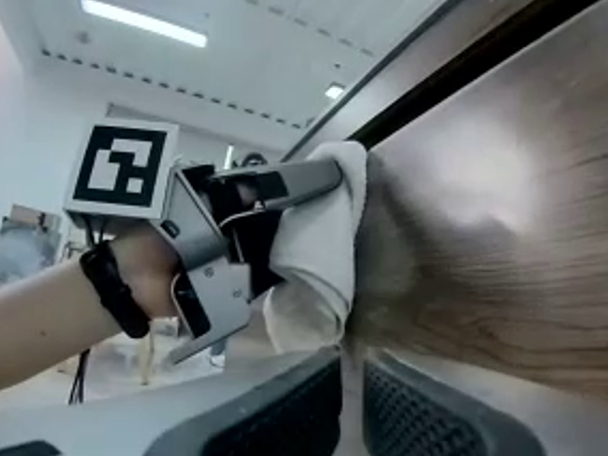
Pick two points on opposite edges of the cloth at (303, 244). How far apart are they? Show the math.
True size ~ 6.1 cm
Edges: (274, 241), (354, 250)
Size in the image = sqrt((354 - 274)**2 + (250 - 241)**2) = 81 px
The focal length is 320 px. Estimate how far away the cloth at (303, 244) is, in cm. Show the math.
Depth = focal length * true size / size in the image = 320 * 6.1 / 81 = 24.1 cm
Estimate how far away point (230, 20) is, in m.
2.852
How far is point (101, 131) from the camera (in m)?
0.179
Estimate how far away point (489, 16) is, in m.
0.180
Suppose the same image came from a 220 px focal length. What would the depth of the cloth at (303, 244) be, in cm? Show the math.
Depth = focal length * true size / size in the image = 220 * 6.1 / 81 = 16.6 cm
